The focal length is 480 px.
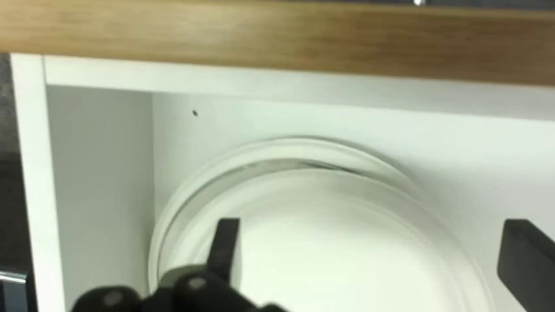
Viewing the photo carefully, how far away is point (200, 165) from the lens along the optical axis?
0.279 metres

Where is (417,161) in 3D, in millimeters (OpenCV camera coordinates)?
(75, 3, 261)

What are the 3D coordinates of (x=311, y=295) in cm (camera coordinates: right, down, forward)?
(1.8, 7.7, 26.2)

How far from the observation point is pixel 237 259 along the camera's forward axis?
13.6 centimetres

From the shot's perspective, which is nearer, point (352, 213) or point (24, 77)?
point (24, 77)

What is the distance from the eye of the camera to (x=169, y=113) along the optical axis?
278 mm

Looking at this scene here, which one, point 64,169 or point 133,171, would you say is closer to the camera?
point 64,169

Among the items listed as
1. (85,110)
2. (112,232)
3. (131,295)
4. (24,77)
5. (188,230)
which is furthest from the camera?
(188,230)

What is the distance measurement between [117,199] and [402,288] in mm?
154

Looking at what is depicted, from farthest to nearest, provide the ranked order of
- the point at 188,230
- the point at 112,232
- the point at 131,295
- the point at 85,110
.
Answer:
the point at 188,230, the point at 112,232, the point at 85,110, the point at 131,295

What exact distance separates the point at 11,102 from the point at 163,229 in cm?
95.4

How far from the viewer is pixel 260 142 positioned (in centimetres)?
26.6

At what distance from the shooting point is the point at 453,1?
0.875 meters

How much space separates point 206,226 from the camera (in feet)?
0.847

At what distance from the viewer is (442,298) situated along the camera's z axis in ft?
0.800

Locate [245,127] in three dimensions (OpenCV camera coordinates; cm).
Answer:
(-1.8, -1.6, 27.4)

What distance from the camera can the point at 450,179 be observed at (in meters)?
0.260

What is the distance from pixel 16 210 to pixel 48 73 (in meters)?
0.618

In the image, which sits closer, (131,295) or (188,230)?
(131,295)

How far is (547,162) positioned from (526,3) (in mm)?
729

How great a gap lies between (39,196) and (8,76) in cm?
99.5

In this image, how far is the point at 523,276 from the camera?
5.65 inches

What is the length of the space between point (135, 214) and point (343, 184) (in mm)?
116
